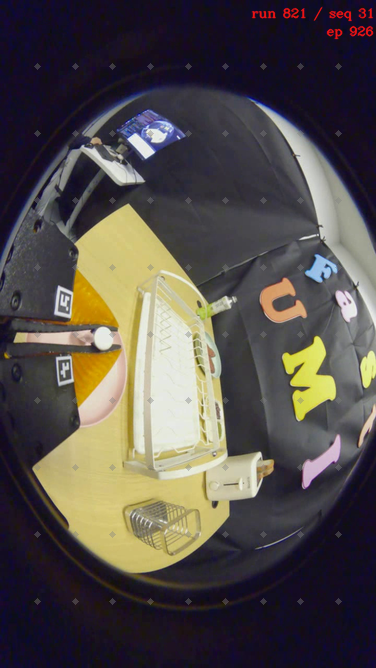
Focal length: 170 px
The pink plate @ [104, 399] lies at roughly 0.20m from the camera.
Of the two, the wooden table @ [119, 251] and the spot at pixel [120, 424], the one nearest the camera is the spot at pixel [120, 424].
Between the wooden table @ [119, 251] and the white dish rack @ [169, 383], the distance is 0.35m.
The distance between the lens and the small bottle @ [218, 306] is 0.73m.
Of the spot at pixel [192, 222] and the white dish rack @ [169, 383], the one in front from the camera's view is the white dish rack @ [169, 383].
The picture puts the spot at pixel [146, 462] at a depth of 0.18m.
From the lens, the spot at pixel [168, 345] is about 0.42m away.
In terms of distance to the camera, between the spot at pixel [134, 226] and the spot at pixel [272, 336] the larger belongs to the spot at pixel [272, 336].
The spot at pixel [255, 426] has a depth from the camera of 0.61m.
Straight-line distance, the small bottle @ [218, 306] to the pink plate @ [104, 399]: 0.65m.
